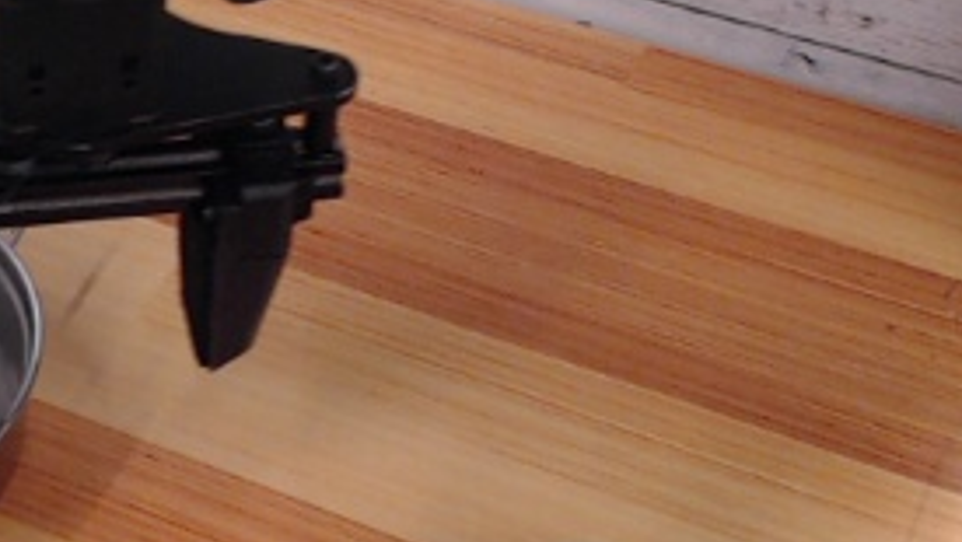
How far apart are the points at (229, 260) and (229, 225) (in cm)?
0.9
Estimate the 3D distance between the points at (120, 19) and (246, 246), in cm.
6.0
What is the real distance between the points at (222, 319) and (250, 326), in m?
0.006
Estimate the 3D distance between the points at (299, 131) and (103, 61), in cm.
5.5
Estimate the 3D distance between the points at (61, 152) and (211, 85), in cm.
3.1
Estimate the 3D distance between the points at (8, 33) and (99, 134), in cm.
2.8
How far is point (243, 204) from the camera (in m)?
0.389
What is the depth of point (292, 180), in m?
0.389
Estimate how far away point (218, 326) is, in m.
0.414
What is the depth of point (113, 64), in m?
0.364
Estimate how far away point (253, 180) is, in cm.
38.9
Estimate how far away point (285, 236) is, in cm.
39.8
